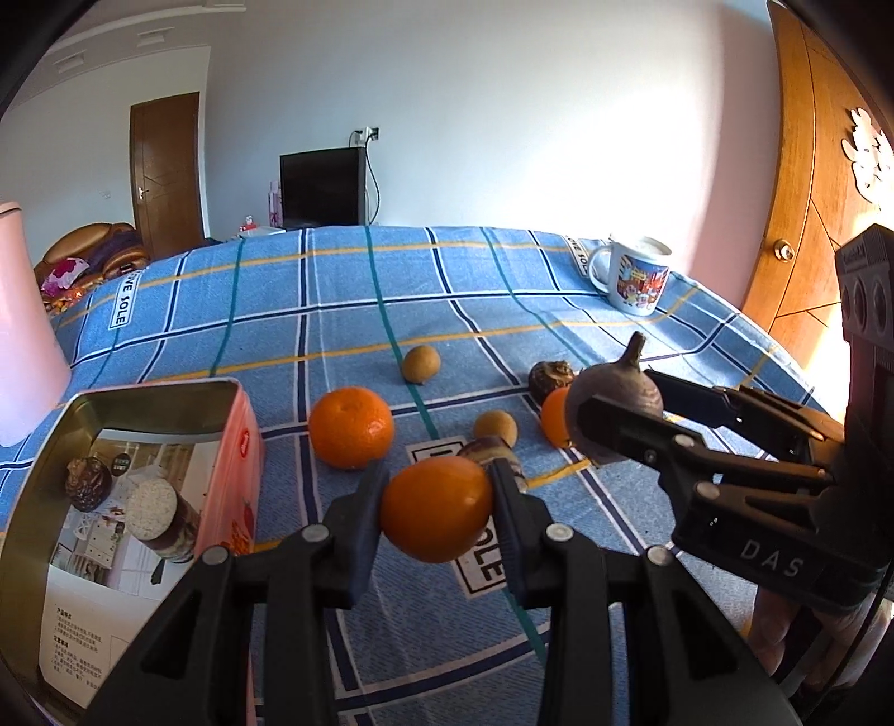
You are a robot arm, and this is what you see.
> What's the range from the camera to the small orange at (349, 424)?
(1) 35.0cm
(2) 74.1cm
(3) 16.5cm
(3) 16.5cm
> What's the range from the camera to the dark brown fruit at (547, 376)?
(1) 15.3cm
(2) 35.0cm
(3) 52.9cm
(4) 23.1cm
(4) 23.1cm
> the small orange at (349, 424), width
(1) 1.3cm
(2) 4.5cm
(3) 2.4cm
(2) 4.5cm
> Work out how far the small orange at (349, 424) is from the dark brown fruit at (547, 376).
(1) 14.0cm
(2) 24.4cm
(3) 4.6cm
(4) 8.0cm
(1) 14.0cm
